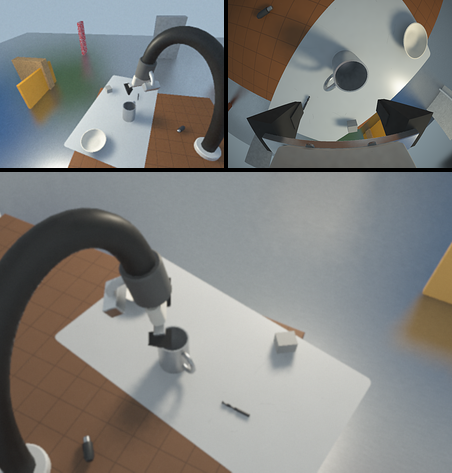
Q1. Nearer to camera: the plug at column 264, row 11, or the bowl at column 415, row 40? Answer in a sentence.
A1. Comparing the plug at column 264, row 11 with the bowl at column 415, row 40, the nearer to the camera is the plug.

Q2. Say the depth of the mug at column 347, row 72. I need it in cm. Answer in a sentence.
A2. Along the camera's viewing axis, the mug at column 347, row 72 is 25.8 cm out.

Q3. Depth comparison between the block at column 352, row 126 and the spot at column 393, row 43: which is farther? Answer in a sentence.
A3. Of the block at column 352, row 126 and the spot at column 393, row 43, the more remote from the camera is the block at column 352, row 126.

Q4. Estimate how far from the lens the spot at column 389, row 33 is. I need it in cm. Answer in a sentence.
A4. From the viewpoint of this photo, the spot at column 389, row 33 is 21.5 cm away.

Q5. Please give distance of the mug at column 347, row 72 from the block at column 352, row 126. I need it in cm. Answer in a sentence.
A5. The Euclidean distance from the mug at column 347, row 72 to the block at column 352, row 126 measures 20.0 cm.

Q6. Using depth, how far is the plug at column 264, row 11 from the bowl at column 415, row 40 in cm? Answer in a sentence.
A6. As the crow flies, the plug at column 264, row 11 to the bowl at column 415, row 40 is 41.3 cm.

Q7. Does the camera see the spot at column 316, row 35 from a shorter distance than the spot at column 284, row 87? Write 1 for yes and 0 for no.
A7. 1

